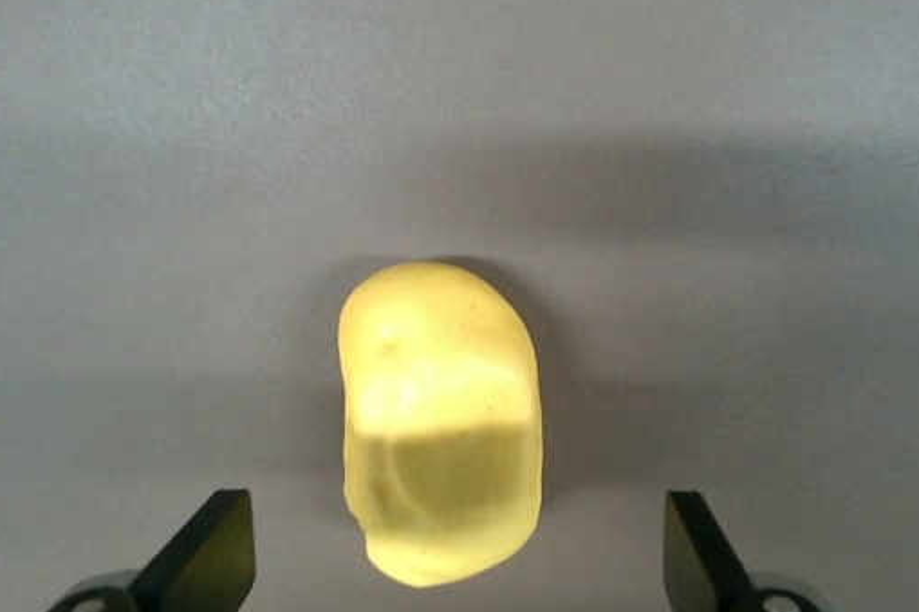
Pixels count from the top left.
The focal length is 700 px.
Prompt: need to line up on the potato, how much each way
Response: Left: 0.5 centimetres / up: 3.8 centimetres

Prompt: Distance the end effector must still advance to draw level with the potato?
Response: Approx. 1.1 centimetres

